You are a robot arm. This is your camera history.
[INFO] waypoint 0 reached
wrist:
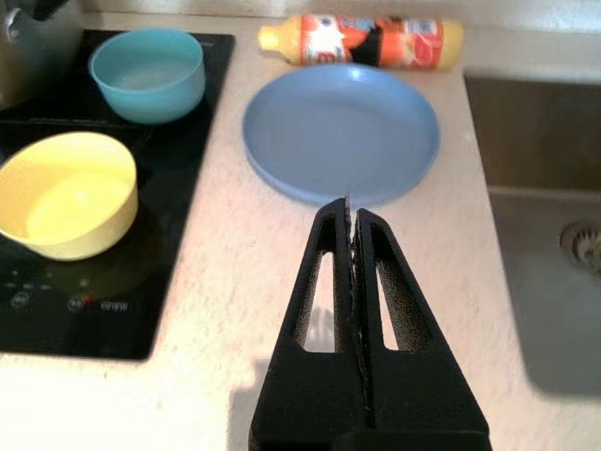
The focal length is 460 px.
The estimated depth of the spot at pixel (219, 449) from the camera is 31.1 centimetres.
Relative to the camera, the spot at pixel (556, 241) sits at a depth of 68.6 centimetres.
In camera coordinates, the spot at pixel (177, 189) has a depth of 44.6 centimetres.
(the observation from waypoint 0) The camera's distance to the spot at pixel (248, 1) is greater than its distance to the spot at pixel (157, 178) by 16.5 centimetres.
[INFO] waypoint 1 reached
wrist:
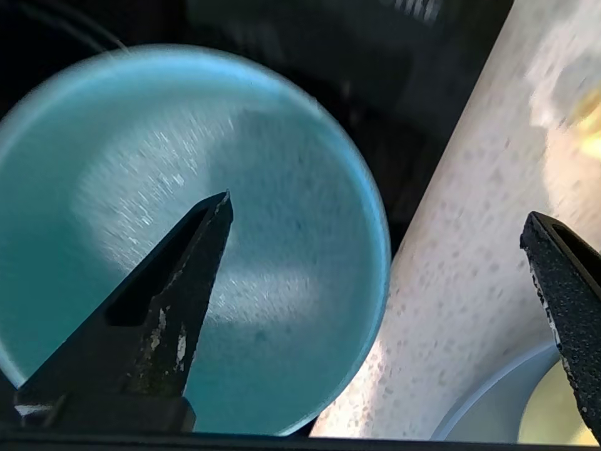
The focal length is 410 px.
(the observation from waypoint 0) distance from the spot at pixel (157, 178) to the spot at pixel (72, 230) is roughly 9.2 centimetres
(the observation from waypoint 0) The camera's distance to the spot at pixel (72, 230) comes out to 41.8 centimetres.
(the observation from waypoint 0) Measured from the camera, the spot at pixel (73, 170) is 44.0 centimetres away.
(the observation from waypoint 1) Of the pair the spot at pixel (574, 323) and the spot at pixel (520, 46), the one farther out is the spot at pixel (520, 46).
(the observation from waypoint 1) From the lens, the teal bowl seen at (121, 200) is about 17.5 centimetres away.
